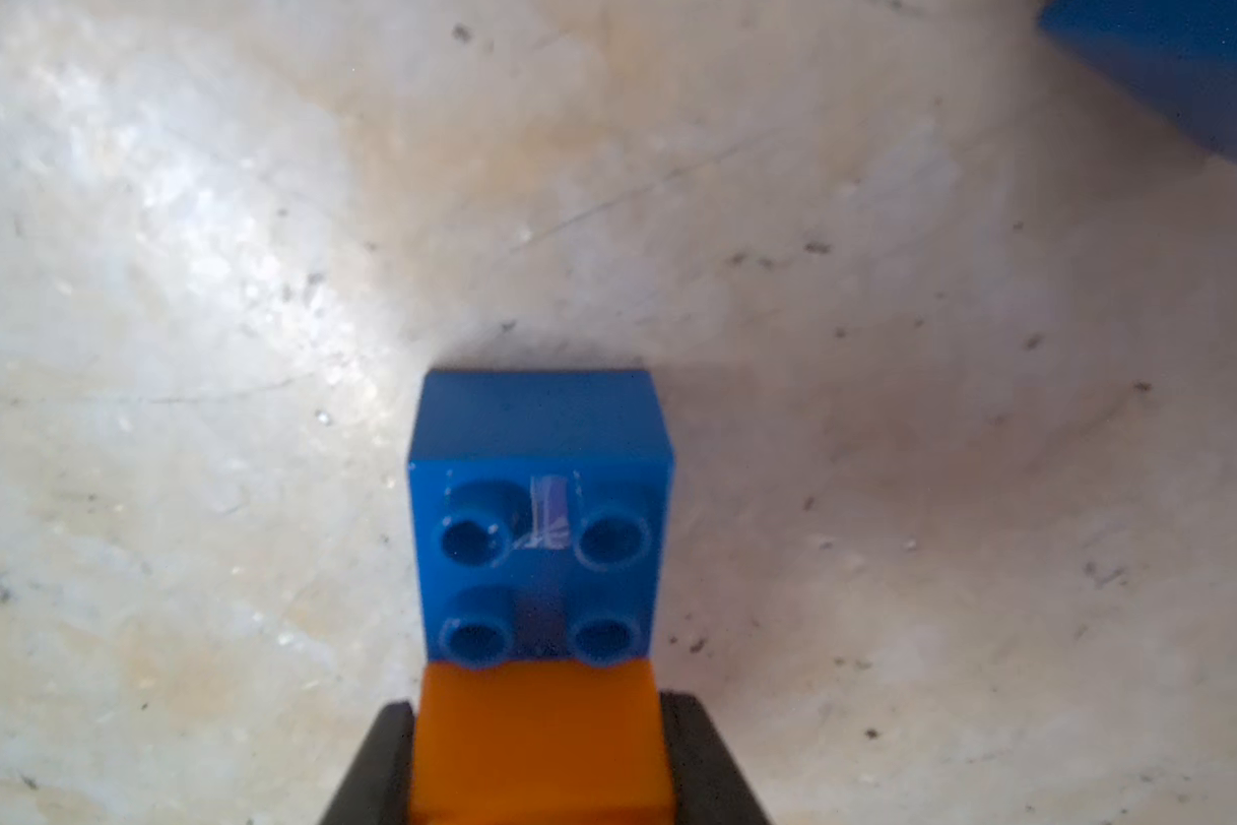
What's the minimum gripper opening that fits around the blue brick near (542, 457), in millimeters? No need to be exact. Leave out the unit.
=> 31
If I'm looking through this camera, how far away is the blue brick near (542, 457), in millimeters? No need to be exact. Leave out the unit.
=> 80
